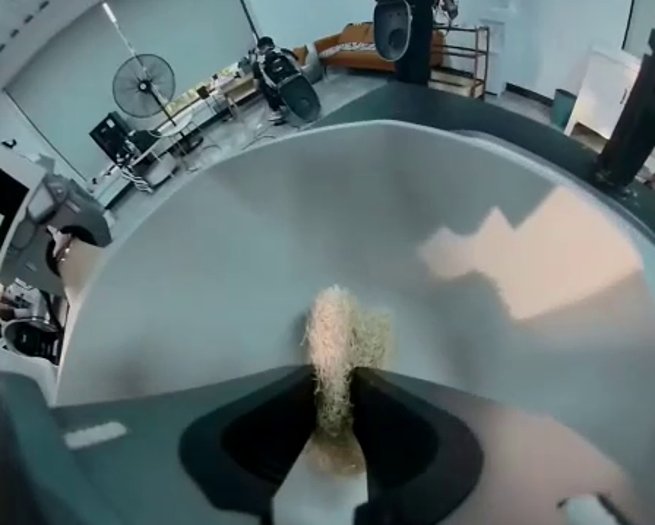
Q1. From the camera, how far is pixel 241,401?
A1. roughly 0.06 m

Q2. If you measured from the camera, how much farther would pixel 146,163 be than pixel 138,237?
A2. roughly 1.89 m

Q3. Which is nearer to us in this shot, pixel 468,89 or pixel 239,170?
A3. pixel 239,170

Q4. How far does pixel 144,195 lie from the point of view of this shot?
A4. roughly 2.21 m

